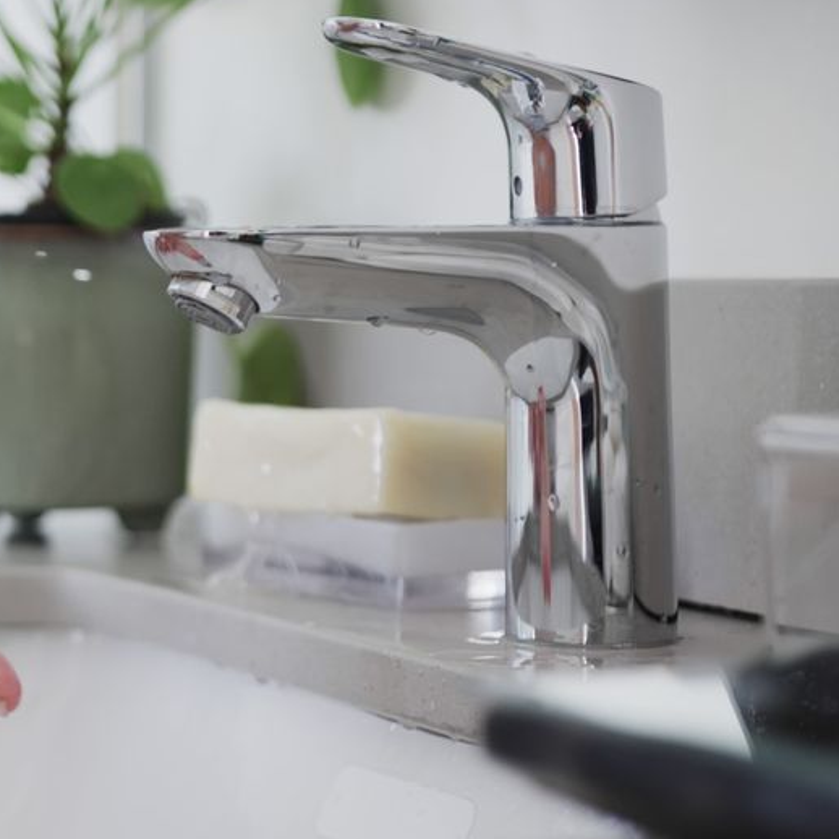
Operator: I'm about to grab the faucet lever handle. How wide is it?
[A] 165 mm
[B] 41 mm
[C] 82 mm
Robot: B
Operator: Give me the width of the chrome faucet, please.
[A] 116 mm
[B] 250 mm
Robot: A
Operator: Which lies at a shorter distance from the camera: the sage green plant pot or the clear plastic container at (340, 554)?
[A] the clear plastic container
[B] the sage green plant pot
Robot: A
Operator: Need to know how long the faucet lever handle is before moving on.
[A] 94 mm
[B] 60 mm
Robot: A
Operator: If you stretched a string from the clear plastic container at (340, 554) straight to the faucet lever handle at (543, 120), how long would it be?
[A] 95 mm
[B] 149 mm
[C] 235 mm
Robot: B
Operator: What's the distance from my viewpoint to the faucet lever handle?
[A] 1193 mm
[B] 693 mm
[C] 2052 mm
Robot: B
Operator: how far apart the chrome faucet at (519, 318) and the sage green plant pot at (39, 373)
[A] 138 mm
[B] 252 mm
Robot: B
